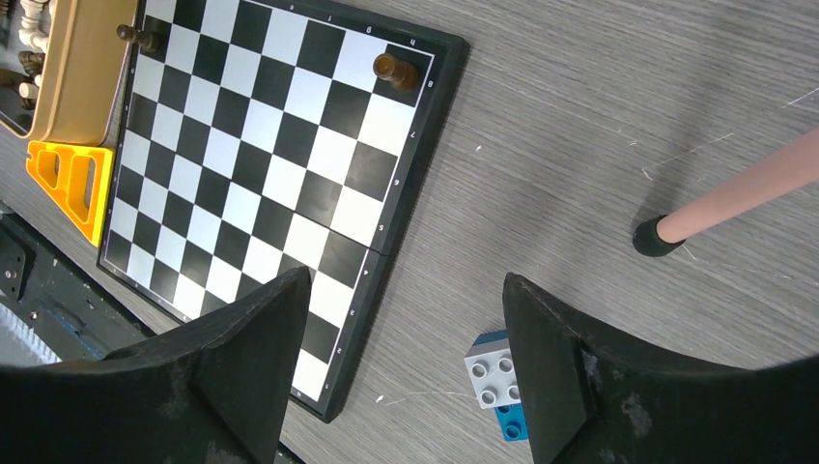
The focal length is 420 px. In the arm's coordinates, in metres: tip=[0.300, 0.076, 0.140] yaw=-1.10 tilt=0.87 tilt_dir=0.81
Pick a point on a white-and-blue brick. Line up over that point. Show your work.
White-and-blue brick: at (493, 372)
Going straight down, the gripper lands at: (481, 245)
Gap right in the image ~ 0.016 m
Gap up in the image ~ -0.069 m
Image right, in the arm's axes = (cos(yaw), sin(yaw)) = (cos(-1.10), sin(-1.10)) = (0.454, -0.891)
Image up, in the arm's axes = (-sin(yaw), cos(yaw)) = (0.891, 0.454)
Move = gap right * image right + gap up * image up = 0.016 * (0.454, -0.891) + (-0.069) * (0.891, 0.454) = (-0.054, -0.046) m
Goal = tip + move = (0.300, 0.076) + (-0.054, -0.046) = (0.246, 0.030) m
Length of the move = sqrt((-0.054)**2 + (-0.046)**2) = 0.071 m
Already lined up (within 0.02 m)? 0.071 >= 0.02, so no
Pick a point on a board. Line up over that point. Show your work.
Board: at (251, 144)
Going straight down, the gripper lands at: (481, 245)
Gap right in the image ~ -0.170 m
Gap up in the image ~ 0.070 m
Image right, in the arm's axes = (cos(yaw), sin(yaw)) = (cos(-1.10), sin(-1.10)) = (0.454, -0.891)
Image up, in the arm's axes = (-sin(yaw), cos(yaw)) = (0.891, 0.454)
Move = gap right * image right + gap up * image up = -0.170 * (0.454, -0.891) + 0.070 * (0.891, 0.454) = (-0.015, 0.183) m
Goal = tip + move = (0.300, 0.076) + (-0.015, 0.183) = (0.285, 0.259) m
Length of the move = sqrt((-0.015)**2 + 0.183**2) = 0.184 m
Already lined up (within 0.02 m)? 0.184 >= 0.02, so no
